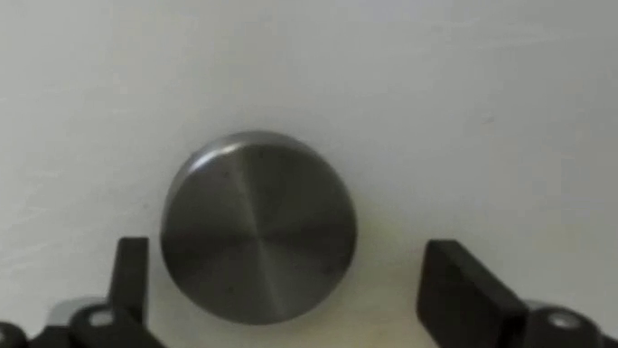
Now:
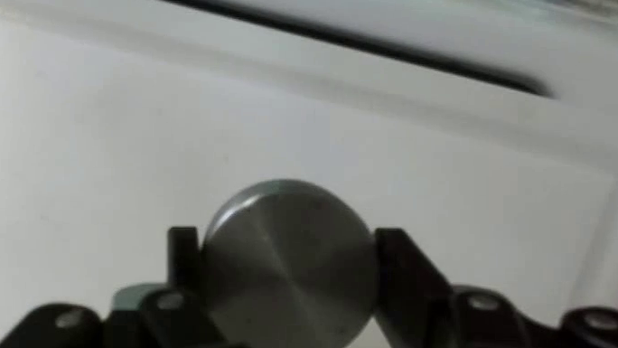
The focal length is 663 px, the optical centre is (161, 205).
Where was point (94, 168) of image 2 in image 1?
out of view
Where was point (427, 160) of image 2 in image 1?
out of view
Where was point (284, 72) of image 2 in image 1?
out of view
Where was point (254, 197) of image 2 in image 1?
moved
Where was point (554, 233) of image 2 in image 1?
out of view
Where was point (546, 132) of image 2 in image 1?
out of view
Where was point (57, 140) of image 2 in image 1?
out of view
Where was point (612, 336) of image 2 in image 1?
on the gripper
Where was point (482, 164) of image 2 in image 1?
out of view
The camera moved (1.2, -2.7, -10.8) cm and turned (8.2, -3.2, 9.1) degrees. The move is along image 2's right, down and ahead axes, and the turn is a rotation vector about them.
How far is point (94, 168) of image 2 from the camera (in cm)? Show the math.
Match in image 1: out of view, so can't triangulate
Estimated depth ≈ 26.3 cm
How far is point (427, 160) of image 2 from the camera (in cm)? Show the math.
Match in image 1: out of view, so can't triangulate
Estimated depth ≈ 25.4 cm
